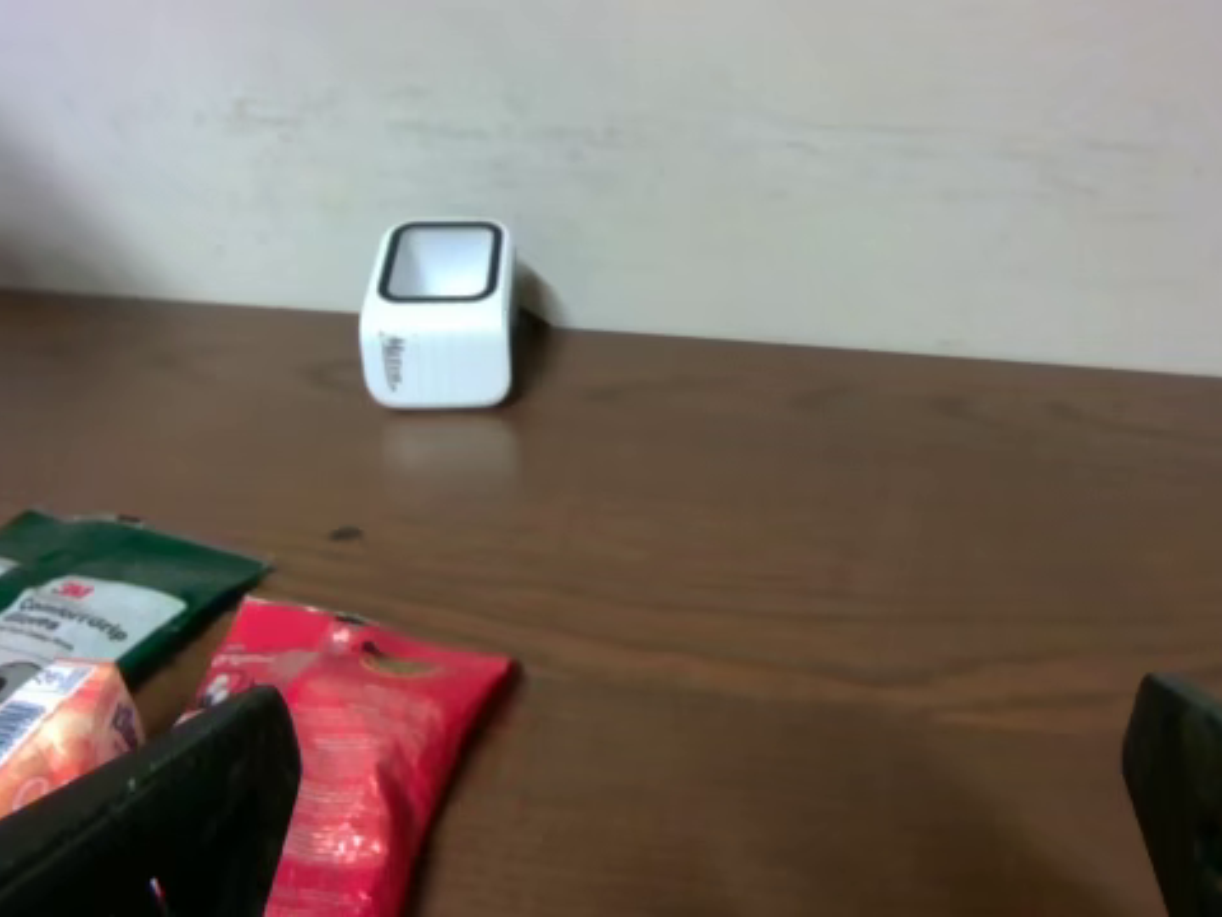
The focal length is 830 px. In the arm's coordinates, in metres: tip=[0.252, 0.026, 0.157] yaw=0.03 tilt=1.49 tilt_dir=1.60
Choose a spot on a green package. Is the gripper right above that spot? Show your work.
Green package: at (70, 587)
Spot straight below the gripper: below the image
Offset right in the image ≈ -0.258 m
Offset up in the image ≈ 0.199 m
Image right, in the arm's axes = (cos(yaw), sin(yaw)) = (cos(0.03), sin(0.03)) = (1.000, 0.030)
Image up, in the arm's axes = (-sin(yaw), cos(yaw)) = (-0.030, 1.000)
Move = offset right × image right + offset up × image up = -0.258 × (1.000, 0.030) + 0.199 × (-0.030, 1.000) = (-0.264, 0.191) m
Target = tip + move = (0.252, 0.026) + (-0.264, 0.191) = (-0.012, 0.217) m
Length of the move = √((-0.264)² + 0.191²) = 0.326 m
Lined up (within 0.02 m)? 0.326 ≥ 0.02, so no
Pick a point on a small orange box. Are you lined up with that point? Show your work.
Small orange box: at (62, 727)
Spot straight below the gripper: below the image
Offset right in the image ≈ -0.185 m
Offset up in the image ≈ 0.102 m
Image right, in the arm's axes = (cos(yaw), sin(yaw)) = (cos(0.03), sin(0.03)) = (1.000, 0.030)
Image up, in the arm's axes = (-sin(yaw), cos(yaw)) = (-0.030, 1.000)
Move = offset right × image right + offset up × image up = -0.185 × (1.000, 0.030) + 0.102 × (-0.030, 1.000) = (-0.188, 0.096) m
Target = tip + move = (0.252, 0.026) + (-0.188, 0.096) = (0.064, 0.122) m
Length of the move = √((-0.188)² + 0.096²) = 0.211 m
Lined up (within 0.02 m)? 0.211 ≥ 0.02, so no
